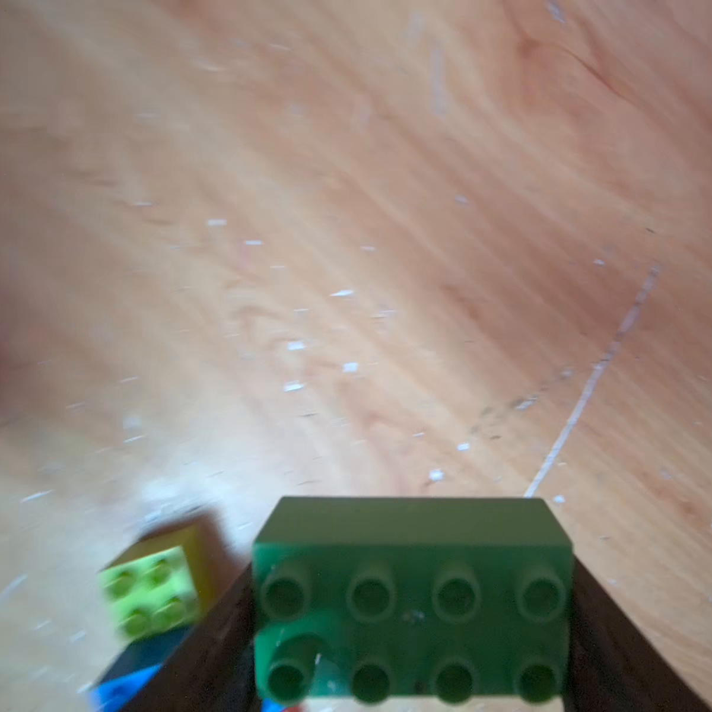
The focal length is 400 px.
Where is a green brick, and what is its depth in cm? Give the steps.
Pixel: (412, 597)
Edges: (257, 601), (569, 601)
Size in the image = 569 - 257 = 312 px
True size: about 5.2 cm
Depth = focal length * true size / size in the image = 400 * 5.2 / 312 = 6.7 cm
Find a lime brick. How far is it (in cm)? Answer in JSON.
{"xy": [155, 584], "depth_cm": 17.4}
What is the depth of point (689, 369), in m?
0.204
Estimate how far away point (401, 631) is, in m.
0.068
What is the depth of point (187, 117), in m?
0.185
